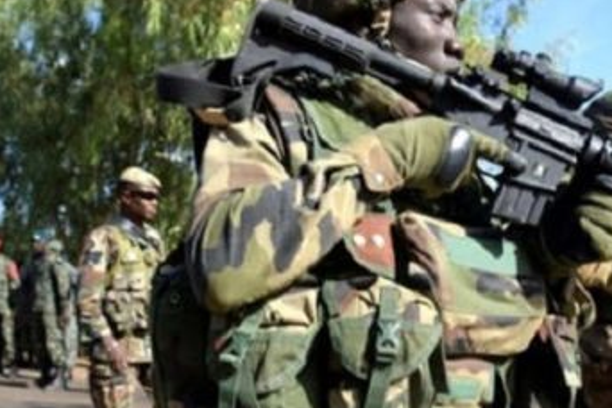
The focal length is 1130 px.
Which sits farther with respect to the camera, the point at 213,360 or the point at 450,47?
the point at 450,47

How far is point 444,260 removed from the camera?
200 centimetres

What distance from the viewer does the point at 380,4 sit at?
2.26 meters

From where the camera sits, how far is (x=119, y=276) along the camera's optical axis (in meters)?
6.23

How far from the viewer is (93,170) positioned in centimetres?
1669

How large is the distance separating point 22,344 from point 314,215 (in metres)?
16.9

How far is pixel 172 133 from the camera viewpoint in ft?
51.8

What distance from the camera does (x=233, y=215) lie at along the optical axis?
186cm

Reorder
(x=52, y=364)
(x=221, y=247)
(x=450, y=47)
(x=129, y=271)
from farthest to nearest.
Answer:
1. (x=52, y=364)
2. (x=129, y=271)
3. (x=450, y=47)
4. (x=221, y=247)

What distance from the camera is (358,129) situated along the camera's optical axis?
2.18 meters

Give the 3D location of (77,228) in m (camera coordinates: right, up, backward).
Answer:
(-3.42, -0.37, -17.30)

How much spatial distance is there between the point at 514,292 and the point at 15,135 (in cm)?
1592

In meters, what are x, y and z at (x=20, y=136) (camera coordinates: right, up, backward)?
(-4.21, 0.98, -17.15)

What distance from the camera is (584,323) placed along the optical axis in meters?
2.48

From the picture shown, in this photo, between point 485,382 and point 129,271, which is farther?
point 129,271

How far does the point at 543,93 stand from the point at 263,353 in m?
0.85

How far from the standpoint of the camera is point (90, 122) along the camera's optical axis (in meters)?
16.2

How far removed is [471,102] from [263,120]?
426mm

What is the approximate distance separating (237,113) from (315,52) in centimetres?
23

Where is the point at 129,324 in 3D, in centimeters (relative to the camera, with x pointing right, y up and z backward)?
(-95, -66, -617)

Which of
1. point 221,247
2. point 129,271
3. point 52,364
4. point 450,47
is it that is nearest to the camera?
point 221,247

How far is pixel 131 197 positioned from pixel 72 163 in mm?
10730

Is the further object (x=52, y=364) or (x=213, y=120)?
(x=52, y=364)
